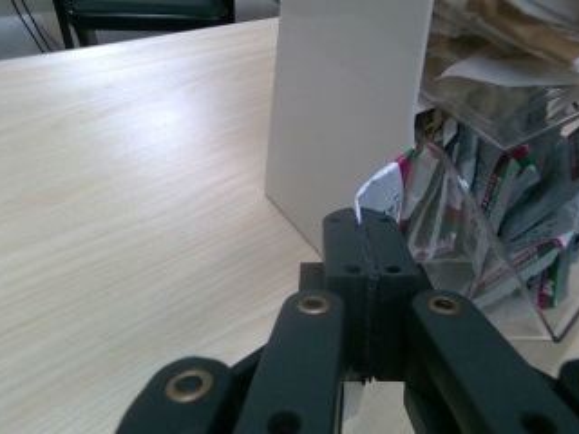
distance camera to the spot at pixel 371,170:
188 millimeters.
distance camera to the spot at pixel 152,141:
314 millimeters.
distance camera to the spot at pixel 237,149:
323 millimeters.
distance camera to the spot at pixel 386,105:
164 millimeters.
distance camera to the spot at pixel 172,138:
320 millimeters.
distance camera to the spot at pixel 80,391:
192 millimeters.
